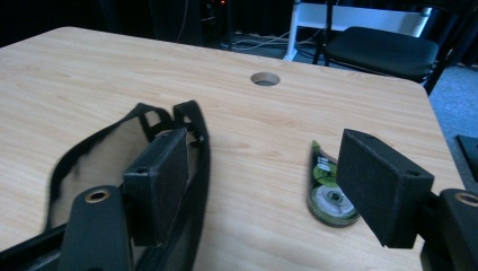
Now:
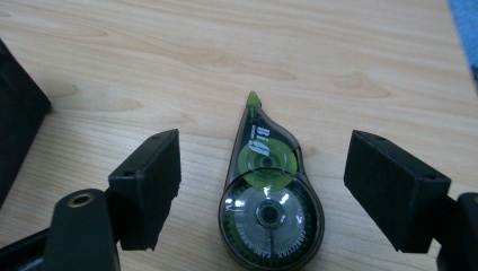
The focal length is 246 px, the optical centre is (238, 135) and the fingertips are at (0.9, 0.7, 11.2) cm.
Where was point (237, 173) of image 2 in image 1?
[313, 178]
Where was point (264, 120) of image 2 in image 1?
[323, 154]
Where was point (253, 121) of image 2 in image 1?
[317, 154]
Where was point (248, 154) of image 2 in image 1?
[318, 169]
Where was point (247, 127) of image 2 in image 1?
[314, 157]
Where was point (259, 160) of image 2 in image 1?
[324, 173]
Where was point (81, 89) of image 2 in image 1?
[212, 136]
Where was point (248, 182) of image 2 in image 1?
[320, 182]
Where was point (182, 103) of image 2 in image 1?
[272, 145]
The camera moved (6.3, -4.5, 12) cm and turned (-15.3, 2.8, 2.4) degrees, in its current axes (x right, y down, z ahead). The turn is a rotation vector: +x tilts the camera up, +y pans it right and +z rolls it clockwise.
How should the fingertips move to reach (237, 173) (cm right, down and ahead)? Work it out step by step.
In image 1: (313, 178)
Lens distortion: small
With the camera's turn undone = (313, 178) rotated by (15.3, -2.8, -2.4) degrees = (300, 109)
Disparity in y = 109 − 173 = -64 px
Pixels from centre = 109 − 135 = -26 px
Depth = (focal length × move down − pixels from centre × move ahead) / disparity = (246 × (-4.5) − (-26) × 12) / (-64) = (-1107 − (-312)) / (-64) = -795 / (-64) = 12.4 cm
Right of the camera = (x − centre x) × depth / focal length = (237 − 238) × 12.4 / 246 = -0.1 cm
Down from the camera = (y − centre y) × depth / focal length = (173 − 135) × 12.4 / 246 = 1.9 cm
From the fingertips = (right, down, depth) − fingertips = (-0.1, 1.9, 12.4) − (0.9, 0.7, 11.2) = (-1.0, 1.2, 1.2) cm
Between the fingers? maybe
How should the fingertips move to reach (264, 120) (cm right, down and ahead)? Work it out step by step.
In image 1: (323, 154)
Lens distortion: small
With the camera's turn undone = (323, 154) rotated by (15.3, -2.8, -2.4) degrees = (310, 85)
Disparity in x = 310 − 264 = 46 px
Pixels from centre = 310 − 238 = 72 px
Depth = (focal length × move right − pixels from centre × move ahead) / disparity = (246 × 6.3 − 72 × 12) / 46 = (1549.8 − 864) / 46 = 685.8 / 46 = 14.9 cm
Right of the camera = (x − centre x) × depth / focal length = (264 − 238) × 14.9 / 246 = 1.6 cm
Down from the camera = (y − centre y) × depth / focal length = (120 − 135) × 14.9 / 246 = -0.9 cm
From the fingertips = (right, down, depth) − fingertips = (1.6, -0.9, 14.9) − (0.9, 0.7, 11.2) = (0.7, -1.6, 3.7) cm
Between the fingers? no
